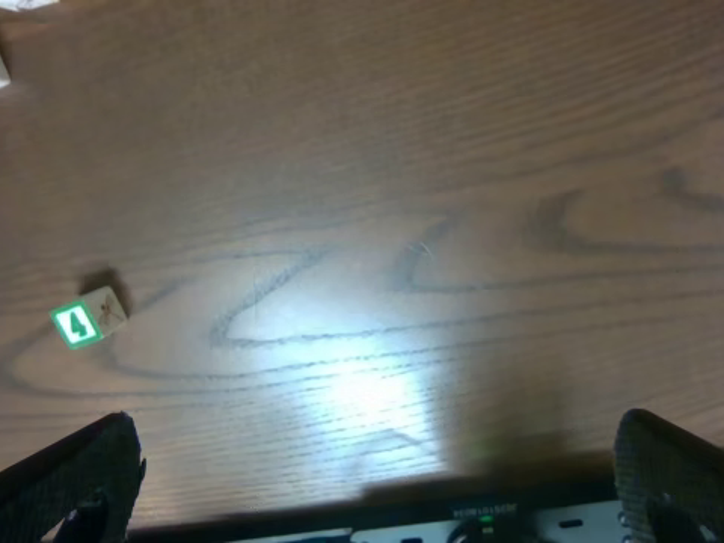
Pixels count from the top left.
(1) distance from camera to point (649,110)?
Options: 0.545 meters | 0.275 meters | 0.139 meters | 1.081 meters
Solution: 0.275 meters
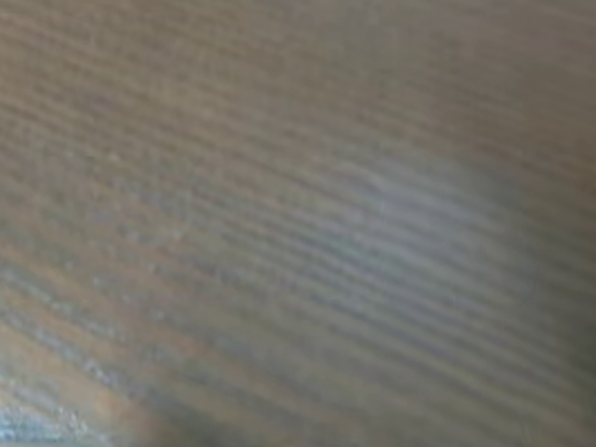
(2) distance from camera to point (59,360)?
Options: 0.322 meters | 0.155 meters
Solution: 0.155 meters
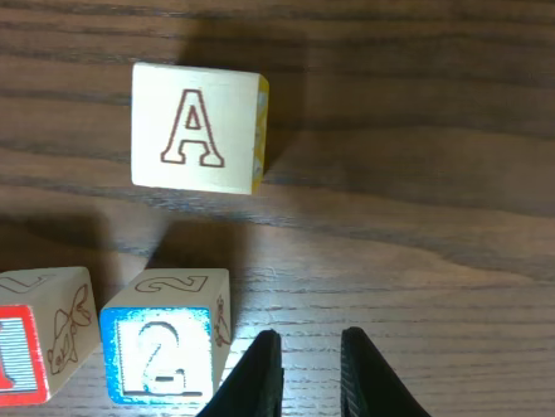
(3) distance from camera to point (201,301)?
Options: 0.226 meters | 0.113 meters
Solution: 0.113 meters
